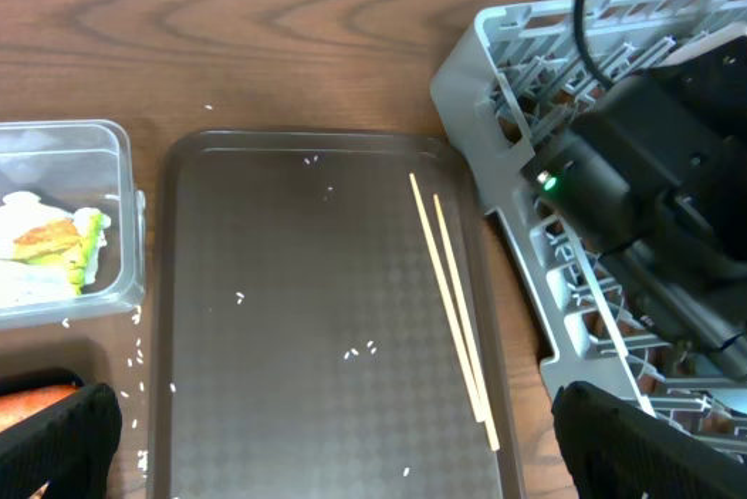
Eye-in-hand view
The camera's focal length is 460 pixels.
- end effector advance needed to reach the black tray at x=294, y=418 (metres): 0.207
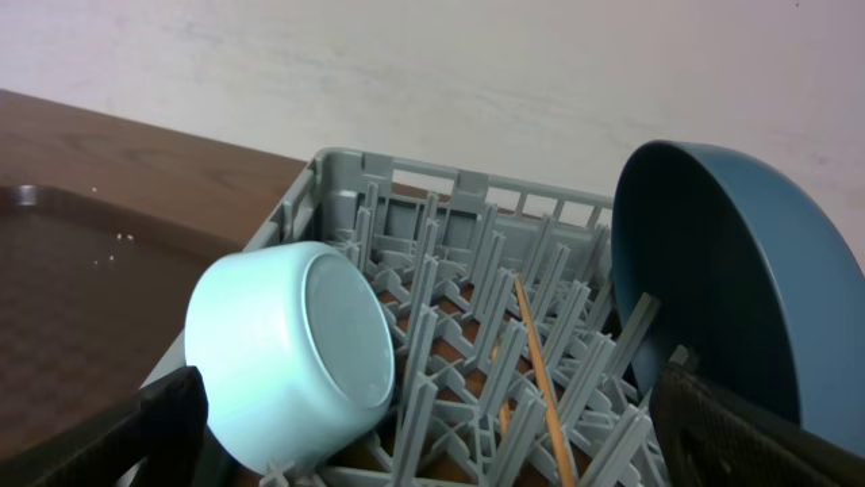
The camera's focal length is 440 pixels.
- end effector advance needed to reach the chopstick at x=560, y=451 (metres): 0.119
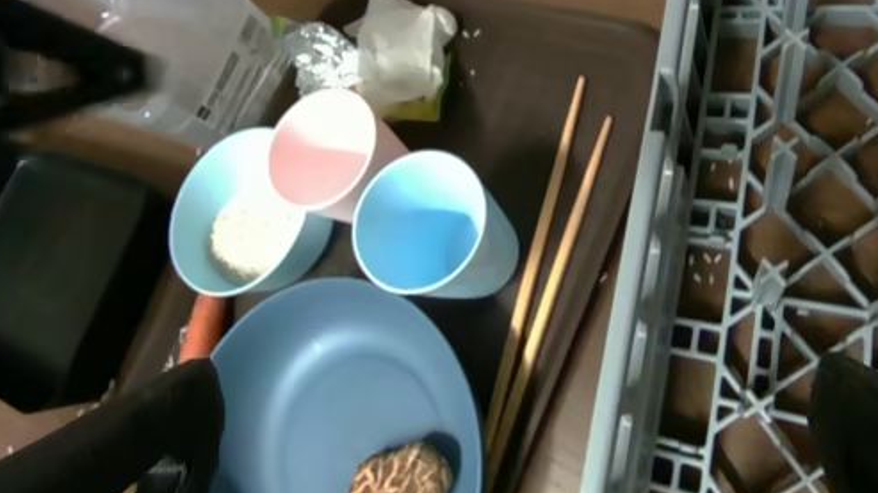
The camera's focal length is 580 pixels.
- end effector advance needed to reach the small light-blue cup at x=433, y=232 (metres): 0.243
